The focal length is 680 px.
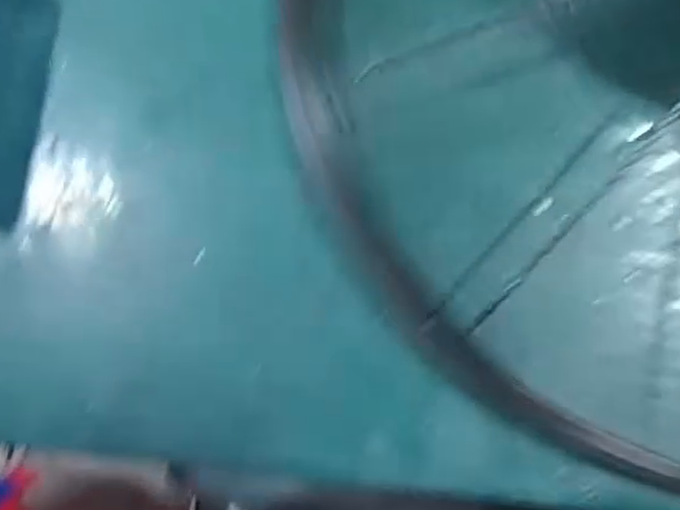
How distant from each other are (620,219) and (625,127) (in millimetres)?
41

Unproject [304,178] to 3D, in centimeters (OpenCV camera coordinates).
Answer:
(-1.7, -3.7, 32.3)

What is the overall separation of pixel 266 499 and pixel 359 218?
0.23 meters

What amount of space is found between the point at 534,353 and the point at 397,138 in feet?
0.39

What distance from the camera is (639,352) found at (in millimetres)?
311

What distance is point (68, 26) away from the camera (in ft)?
1.20

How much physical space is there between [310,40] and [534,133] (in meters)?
0.11

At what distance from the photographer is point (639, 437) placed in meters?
0.31

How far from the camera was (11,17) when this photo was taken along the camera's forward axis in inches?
14.21

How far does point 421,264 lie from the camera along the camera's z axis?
1.057 ft

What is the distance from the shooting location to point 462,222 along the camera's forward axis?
1.052 feet

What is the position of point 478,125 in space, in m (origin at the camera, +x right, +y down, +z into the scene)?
(0.064, -0.060, 0.317)

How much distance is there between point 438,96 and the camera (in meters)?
0.32

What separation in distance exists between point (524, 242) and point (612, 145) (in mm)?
58

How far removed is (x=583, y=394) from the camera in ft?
1.03

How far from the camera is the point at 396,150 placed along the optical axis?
32.3 centimetres

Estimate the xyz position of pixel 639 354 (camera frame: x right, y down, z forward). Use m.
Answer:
(0.133, 0.044, 0.311)

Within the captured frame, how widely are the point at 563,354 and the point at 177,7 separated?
315mm
